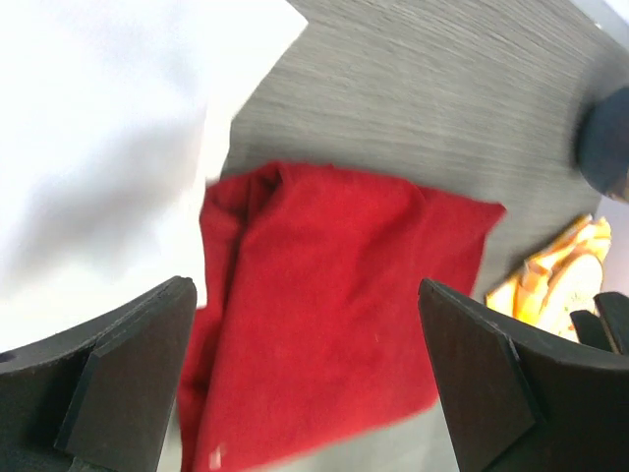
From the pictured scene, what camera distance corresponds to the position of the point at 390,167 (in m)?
0.291

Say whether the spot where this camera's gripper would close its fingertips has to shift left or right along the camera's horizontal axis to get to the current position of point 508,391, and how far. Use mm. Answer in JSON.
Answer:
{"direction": "right", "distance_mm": 45}

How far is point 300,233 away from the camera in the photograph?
23.9 centimetres

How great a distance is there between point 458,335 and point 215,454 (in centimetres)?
18.0

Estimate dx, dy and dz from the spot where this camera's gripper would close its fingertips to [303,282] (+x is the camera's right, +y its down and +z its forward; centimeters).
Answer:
(-0.4, 1.0, 9.4)

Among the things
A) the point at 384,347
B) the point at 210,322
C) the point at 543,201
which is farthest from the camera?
the point at 543,201

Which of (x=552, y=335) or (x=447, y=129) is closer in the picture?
(x=552, y=335)

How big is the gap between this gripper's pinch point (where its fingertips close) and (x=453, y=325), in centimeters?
5.7

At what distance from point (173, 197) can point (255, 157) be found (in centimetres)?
6.1

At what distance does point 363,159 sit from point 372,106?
0.036 m

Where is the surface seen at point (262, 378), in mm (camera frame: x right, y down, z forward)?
(-32, 86, 236)

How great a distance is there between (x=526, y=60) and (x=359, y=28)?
200 mm

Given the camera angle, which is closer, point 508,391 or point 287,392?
point 508,391

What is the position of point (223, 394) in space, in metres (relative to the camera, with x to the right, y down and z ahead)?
(-0.054, 0.091, 0.224)

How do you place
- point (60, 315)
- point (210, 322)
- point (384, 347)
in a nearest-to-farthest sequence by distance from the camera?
point (60, 315) → point (210, 322) → point (384, 347)

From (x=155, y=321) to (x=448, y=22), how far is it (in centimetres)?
29.0

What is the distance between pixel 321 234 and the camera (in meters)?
0.249

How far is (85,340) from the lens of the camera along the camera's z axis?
8.4 cm

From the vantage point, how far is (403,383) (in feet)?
1.117

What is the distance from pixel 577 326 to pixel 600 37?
1.049ft

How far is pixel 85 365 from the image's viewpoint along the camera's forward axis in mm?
76

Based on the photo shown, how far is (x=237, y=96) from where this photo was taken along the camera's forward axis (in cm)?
20.1

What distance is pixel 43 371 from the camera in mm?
64

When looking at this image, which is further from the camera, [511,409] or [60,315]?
[60,315]

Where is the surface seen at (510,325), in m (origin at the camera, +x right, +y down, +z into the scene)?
(0.048, 0.022, 0.094)

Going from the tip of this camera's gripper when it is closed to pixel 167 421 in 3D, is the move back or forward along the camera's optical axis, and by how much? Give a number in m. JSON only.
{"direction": "back", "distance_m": 0.030}

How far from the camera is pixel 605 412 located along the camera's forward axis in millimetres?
56
